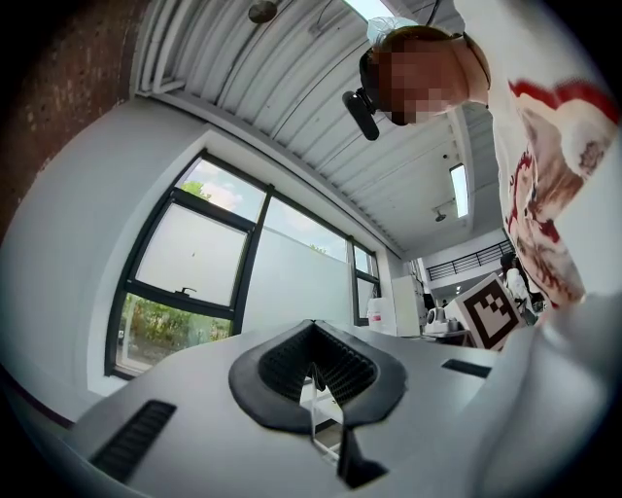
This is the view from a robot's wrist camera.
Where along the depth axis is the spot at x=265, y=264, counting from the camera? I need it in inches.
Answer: I'd say 57.6 inches.
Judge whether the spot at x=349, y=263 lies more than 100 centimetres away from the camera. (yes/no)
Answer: Yes.
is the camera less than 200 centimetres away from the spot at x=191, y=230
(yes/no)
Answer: Yes.
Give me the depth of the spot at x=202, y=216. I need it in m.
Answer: That's 1.162 metres.
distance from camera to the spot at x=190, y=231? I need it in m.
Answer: Estimated at 1.053 metres.
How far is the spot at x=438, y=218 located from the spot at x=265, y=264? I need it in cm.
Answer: Somewhere around 276.5 centimetres.
